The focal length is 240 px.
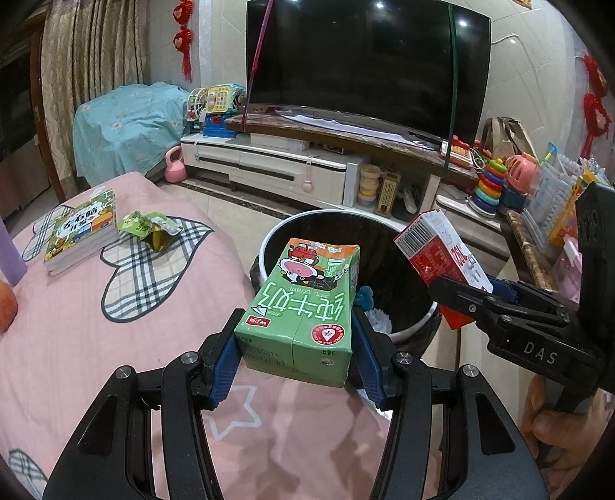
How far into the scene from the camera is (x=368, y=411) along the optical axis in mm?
162

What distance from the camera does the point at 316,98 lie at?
1005mm

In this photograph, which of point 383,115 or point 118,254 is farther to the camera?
point 383,115

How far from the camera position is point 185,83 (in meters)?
1.360

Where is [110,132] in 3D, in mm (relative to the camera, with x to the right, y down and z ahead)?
(-1239, -803, 1070)

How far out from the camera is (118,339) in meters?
0.191

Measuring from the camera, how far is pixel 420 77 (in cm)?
69.3

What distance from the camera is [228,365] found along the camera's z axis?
0.272 ft

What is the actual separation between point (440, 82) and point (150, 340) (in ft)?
3.897

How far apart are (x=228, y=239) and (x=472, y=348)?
768 millimetres

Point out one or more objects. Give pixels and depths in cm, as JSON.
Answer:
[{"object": "crumpled green foil wrapper", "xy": [148, 229], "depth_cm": 27.1}, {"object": "green rectangular cardboard milk carton", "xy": [304, 312], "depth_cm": 10.1}, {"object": "red-and-white cardboard milk carton", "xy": [438, 250], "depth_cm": 13.8}, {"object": "large dark curved television", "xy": [365, 65], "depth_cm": 78.7}]

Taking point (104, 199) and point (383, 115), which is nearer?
point (104, 199)

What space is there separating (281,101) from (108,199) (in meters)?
1.064

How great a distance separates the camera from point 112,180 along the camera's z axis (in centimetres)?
46.8

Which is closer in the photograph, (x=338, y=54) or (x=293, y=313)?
(x=293, y=313)

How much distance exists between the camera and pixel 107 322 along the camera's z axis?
0.666ft

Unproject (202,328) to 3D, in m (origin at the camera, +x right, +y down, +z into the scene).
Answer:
(-0.091, 0.074, 0.212)

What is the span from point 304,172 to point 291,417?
104.2cm
